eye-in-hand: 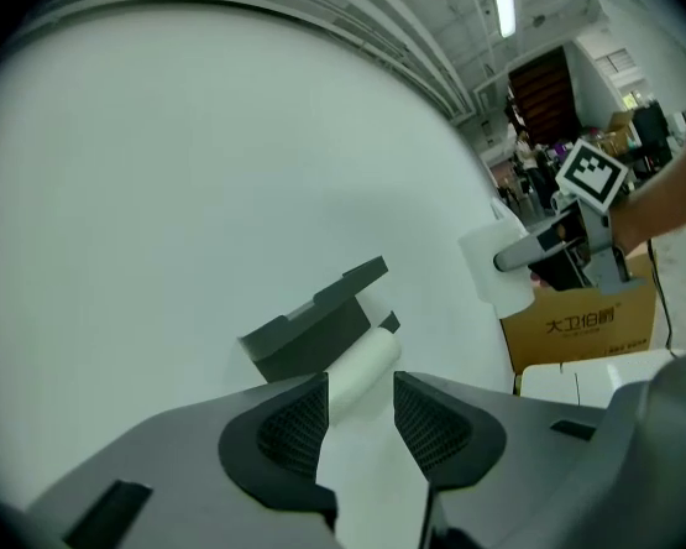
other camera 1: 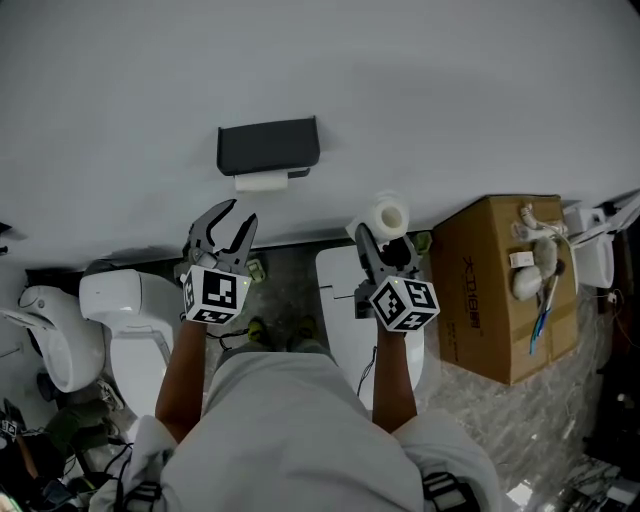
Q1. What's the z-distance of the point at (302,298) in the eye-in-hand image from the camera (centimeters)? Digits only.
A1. 24.4

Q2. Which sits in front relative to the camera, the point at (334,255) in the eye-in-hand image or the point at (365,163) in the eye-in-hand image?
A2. point at (334,255) in the eye-in-hand image

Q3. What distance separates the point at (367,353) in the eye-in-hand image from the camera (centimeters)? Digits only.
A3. 22.3

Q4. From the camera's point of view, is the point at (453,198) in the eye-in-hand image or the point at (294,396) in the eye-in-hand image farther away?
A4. point at (453,198) in the eye-in-hand image

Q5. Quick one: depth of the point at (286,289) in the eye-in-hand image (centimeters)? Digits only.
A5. 23.6

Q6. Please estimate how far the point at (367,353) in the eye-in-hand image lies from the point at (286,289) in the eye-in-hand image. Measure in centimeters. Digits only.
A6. 13.2

